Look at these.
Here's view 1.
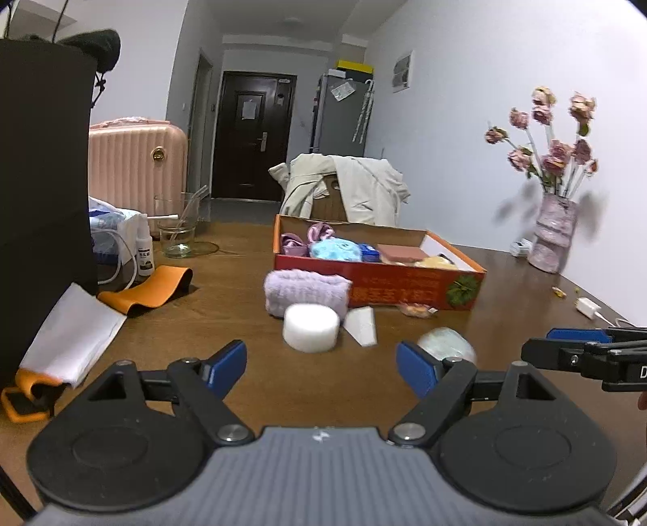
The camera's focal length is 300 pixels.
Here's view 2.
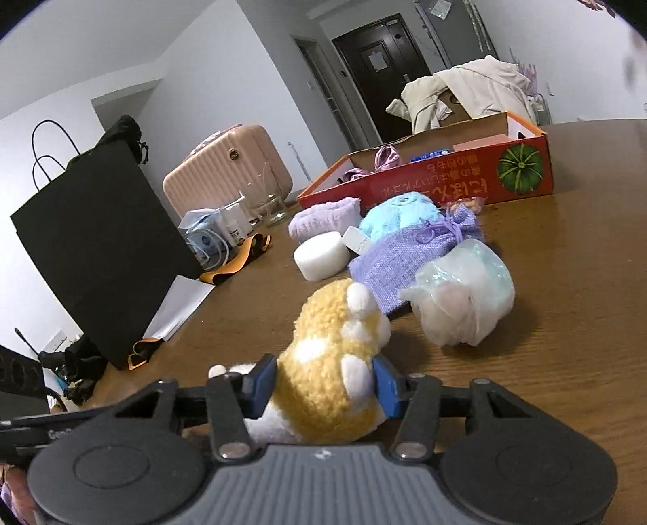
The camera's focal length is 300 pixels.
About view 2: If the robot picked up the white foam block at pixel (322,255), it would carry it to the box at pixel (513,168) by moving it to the right in the frame.
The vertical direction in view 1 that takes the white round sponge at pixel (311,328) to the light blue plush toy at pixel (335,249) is up.
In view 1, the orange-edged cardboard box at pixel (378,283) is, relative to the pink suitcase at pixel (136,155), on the right.
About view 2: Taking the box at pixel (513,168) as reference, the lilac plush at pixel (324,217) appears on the left side in the photo.
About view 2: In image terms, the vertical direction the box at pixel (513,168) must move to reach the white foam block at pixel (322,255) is down.
